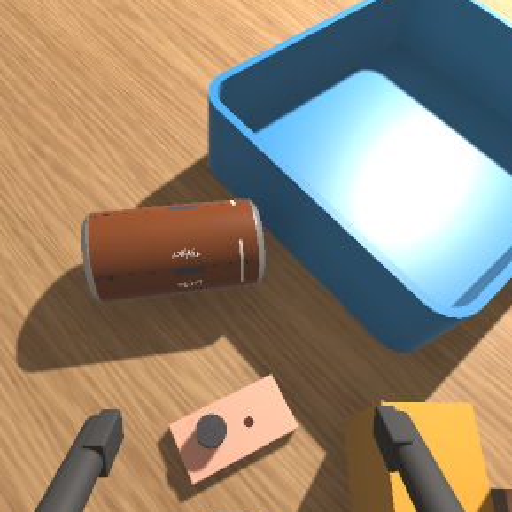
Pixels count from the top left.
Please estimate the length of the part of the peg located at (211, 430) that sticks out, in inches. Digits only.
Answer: 0.6
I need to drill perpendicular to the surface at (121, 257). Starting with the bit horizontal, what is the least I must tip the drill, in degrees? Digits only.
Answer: 58
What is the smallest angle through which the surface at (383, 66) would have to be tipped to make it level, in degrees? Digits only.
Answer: 0
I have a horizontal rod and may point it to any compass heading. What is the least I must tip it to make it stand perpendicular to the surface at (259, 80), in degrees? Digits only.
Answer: 0
